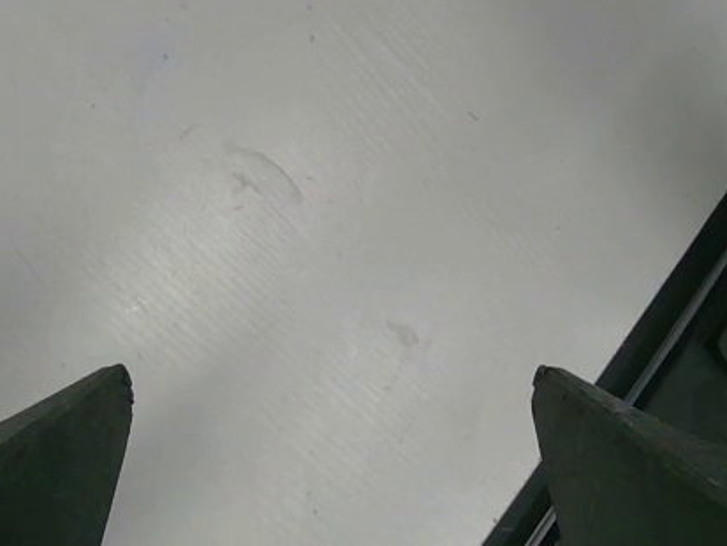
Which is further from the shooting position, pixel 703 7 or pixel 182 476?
pixel 703 7

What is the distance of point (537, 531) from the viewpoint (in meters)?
0.40

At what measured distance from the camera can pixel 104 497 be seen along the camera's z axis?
0.13 meters

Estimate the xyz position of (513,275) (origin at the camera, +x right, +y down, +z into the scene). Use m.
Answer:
(0.086, 0.002, 0.401)

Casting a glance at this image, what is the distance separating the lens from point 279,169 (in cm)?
34.7

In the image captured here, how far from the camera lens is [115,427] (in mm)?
135

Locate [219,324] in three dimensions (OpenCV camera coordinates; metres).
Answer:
(-0.069, 0.025, 0.328)

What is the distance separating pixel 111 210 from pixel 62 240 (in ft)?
0.08

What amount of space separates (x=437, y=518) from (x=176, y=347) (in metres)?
0.17

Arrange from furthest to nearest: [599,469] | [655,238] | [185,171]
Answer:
[655,238] → [185,171] → [599,469]

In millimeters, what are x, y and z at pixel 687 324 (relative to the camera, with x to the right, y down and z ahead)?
(213, 34, 458)

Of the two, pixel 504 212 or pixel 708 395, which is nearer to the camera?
pixel 504 212

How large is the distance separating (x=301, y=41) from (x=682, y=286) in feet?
0.95

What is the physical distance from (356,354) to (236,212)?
9.5 centimetres

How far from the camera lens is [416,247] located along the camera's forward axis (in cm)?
37.6

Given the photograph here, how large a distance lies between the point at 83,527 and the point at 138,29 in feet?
0.87

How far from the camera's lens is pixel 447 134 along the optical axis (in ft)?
1.28

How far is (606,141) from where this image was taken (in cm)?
43.7

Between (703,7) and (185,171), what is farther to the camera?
(703,7)

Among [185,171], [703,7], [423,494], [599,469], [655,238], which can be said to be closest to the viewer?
[599,469]

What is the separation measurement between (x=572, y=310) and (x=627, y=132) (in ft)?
0.40

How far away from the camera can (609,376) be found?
428mm

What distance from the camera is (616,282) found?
0.43 metres
